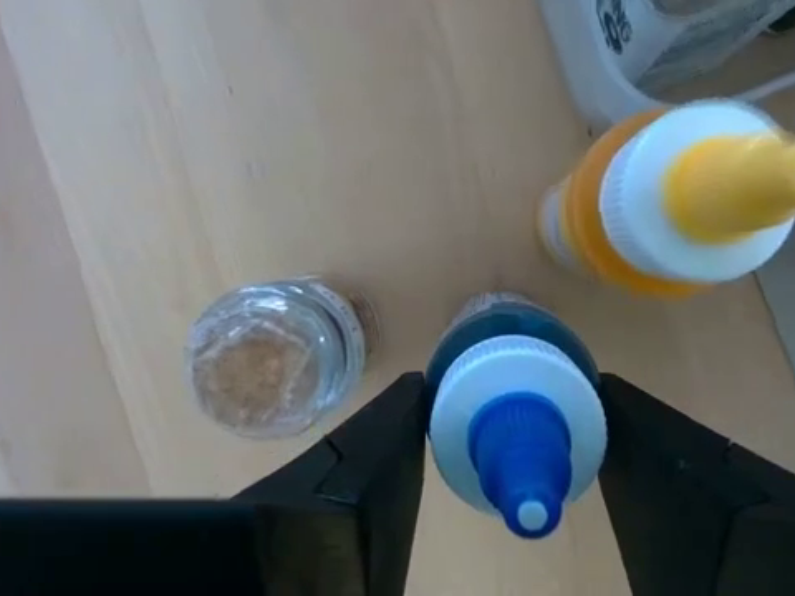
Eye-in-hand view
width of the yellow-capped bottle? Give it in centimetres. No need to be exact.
4cm.
